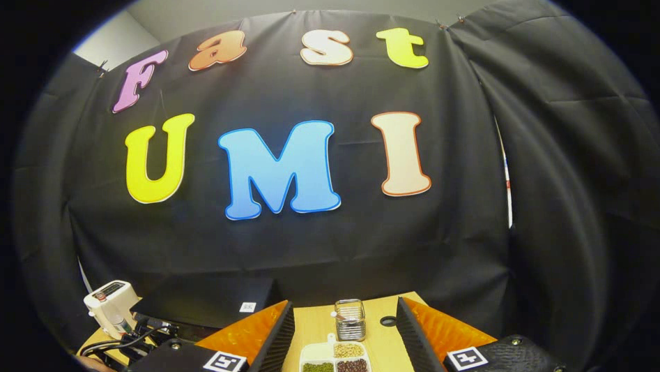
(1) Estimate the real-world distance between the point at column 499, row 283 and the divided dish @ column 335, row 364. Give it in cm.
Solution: The actual distance between the point at column 499, row 283 and the divided dish @ column 335, row 364 is close to 73.8 centimetres.
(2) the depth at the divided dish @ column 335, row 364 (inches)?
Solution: Looking through the camera, the divided dish @ column 335, row 364 is about 13.2 inches away.
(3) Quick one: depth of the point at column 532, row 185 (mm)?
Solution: Looking through the camera, the point at column 532, row 185 is about 544 millimetres away.
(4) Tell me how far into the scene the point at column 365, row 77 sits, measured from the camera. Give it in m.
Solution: The point at column 365, row 77 appears at a camera distance of 0.705 metres.
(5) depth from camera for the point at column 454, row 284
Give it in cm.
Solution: The camera is separated from the point at column 454, row 284 by 65.8 centimetres.
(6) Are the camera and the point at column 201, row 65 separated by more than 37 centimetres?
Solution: Yes.
